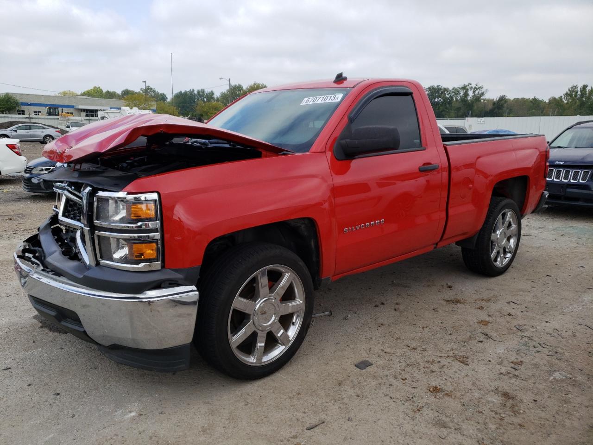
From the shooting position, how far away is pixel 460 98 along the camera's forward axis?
71.1 metres

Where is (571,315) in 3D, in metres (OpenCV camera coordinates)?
(2.30, 0.78, 4.13)

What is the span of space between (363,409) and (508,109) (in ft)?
252

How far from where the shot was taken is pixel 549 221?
812 cm

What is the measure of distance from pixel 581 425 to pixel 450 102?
244 ft

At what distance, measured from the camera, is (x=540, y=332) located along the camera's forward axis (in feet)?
12.5

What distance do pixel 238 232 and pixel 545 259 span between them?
4315 mm

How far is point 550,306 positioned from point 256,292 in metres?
2.84

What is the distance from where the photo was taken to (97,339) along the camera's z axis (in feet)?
8.84

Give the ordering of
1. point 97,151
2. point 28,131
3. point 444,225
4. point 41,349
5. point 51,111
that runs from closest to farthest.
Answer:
1. point 97,151
2. point 41,349
3. point 444,225
4. point 28,131
5. point 51,111

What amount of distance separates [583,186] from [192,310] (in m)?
7.48

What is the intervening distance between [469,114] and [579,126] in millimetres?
53869

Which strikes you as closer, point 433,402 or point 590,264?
point 433,402

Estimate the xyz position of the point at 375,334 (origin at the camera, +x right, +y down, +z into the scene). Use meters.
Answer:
(0.60, 0.85, 3.76)

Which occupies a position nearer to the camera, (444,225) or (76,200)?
(76,200)

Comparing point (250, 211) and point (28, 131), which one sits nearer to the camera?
point (250, 211)

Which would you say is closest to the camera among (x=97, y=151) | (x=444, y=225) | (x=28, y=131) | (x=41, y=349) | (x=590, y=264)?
(x=97, y=151)

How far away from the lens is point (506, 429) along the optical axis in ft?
8.54

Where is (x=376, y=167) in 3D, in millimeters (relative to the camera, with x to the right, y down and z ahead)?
(578, -398, 3564)

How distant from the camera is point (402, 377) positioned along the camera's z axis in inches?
123

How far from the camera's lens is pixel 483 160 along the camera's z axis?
452cm

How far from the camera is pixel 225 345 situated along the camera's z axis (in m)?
2.84

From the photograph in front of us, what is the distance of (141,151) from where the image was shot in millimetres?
3318
